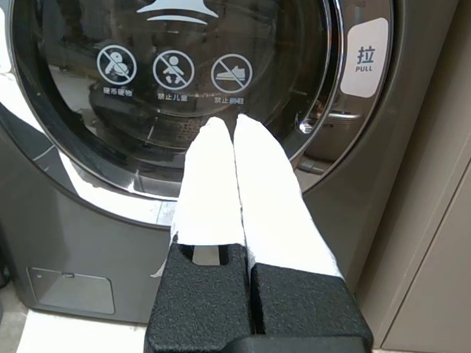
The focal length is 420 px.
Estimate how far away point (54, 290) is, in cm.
82.7
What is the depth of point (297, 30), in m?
0.517
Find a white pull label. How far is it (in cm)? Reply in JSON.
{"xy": [366, 47], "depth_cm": 50.6}
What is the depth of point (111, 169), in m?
0.627
